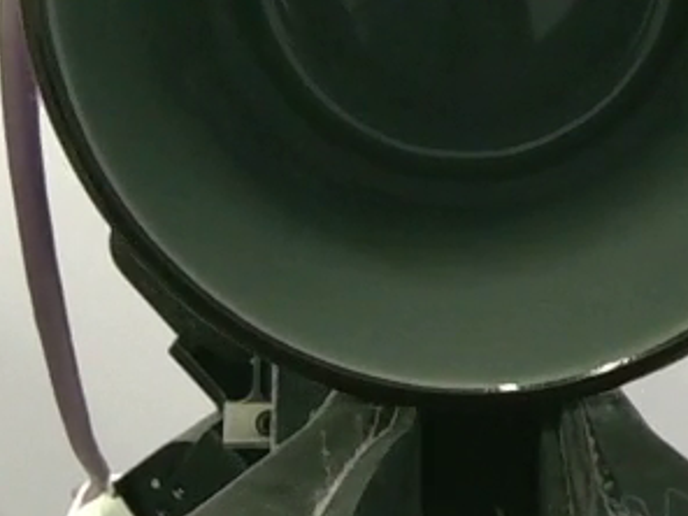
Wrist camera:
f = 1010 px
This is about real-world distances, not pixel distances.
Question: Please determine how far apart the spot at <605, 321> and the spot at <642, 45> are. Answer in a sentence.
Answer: The spot at <642, 45> lies at a distance from the spot at <605, 321> of about 5.1 cm.

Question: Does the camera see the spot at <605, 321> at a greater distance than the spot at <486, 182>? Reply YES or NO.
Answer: NO

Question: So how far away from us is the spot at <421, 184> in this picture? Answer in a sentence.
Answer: From where the picture was taken, the spot at <421, 184> is about 15.5 cm away.

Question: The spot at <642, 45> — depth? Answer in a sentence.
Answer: Seen from the camera, the spot at <642, 45> lies at a depth of 14.7 cm.

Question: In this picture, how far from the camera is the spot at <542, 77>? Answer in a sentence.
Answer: In camera coordinates, the spot at <542, 77> has a depth of 15.2 cm.

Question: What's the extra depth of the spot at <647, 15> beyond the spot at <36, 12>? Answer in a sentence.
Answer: The distance from the camera to the spot at <647, 15> minus the distance to the spot at <36, 12> comes out to 3.4 cm.

